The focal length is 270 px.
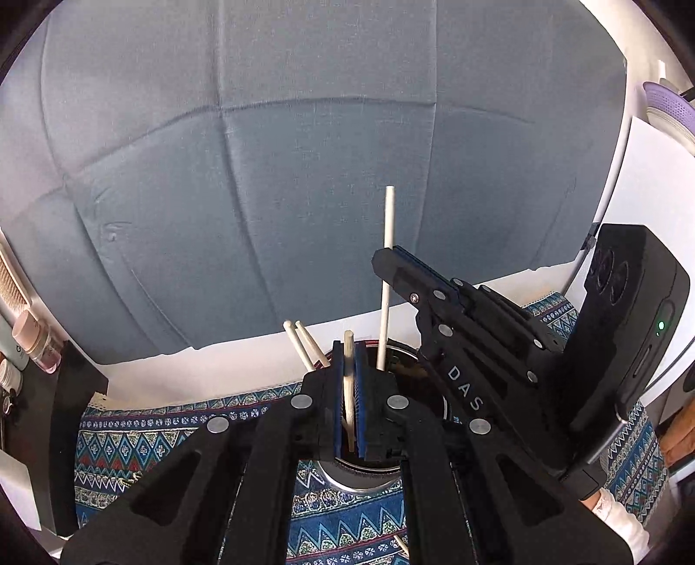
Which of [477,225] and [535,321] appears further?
[477,225]

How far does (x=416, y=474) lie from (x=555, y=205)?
54.8 cm

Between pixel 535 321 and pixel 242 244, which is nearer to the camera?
pixel 535 321

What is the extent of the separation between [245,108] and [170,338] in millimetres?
329

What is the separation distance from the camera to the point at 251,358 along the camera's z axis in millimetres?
371

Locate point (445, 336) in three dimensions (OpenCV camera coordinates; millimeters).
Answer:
(41, 22, 104)

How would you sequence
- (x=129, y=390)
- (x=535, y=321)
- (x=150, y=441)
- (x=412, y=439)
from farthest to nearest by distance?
(x=129, y=390) → (x=150, y=441) → (x=535, y=321) → (x=412, y=439)

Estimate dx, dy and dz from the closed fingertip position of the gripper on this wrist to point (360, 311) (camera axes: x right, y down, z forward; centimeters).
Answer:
(2.1, 0.9, 27.9)

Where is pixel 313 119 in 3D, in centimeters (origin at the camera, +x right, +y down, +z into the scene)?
(-3.0, -14.7, 20.7)

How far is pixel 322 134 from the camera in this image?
219mm

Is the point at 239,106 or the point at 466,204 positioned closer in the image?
the point at 239,106

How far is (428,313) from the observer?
12.7 cm

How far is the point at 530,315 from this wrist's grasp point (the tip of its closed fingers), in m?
0.125

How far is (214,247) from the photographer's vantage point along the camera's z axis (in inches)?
10.32

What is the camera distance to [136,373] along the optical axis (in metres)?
0.335

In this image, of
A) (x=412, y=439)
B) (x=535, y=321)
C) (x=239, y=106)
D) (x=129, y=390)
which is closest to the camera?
(x=412, y=439)

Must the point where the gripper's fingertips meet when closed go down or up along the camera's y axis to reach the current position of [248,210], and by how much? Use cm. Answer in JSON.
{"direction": "up", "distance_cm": 10.7}

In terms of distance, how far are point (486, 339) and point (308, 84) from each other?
23.2cm

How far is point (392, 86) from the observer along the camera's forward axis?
0.660 ft

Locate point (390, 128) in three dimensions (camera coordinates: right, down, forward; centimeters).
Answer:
(4.3, -15.3, 23.1)

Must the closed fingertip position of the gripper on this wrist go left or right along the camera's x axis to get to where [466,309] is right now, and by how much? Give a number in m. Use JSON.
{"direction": "right", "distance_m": 0.071}

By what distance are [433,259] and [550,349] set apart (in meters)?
0.269

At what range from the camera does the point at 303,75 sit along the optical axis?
176 mm

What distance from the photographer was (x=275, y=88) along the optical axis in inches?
7.00

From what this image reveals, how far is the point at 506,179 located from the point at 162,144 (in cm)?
41.7

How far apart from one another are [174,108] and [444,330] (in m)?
0.259

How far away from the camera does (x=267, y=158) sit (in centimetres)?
21.9
